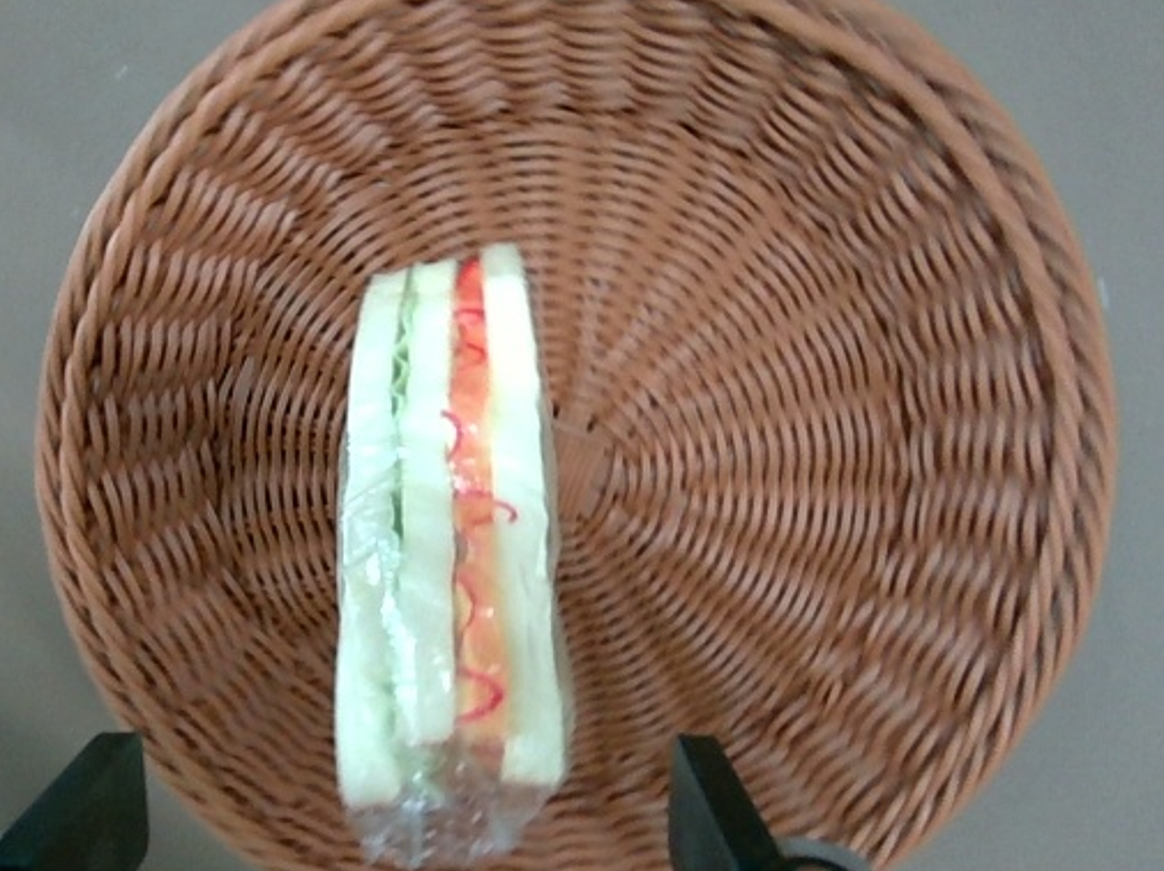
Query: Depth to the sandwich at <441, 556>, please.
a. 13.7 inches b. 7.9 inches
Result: b.
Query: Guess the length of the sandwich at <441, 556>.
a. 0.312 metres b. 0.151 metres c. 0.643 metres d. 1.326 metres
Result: b.
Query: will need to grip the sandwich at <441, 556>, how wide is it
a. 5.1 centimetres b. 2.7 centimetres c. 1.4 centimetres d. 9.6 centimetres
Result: a.
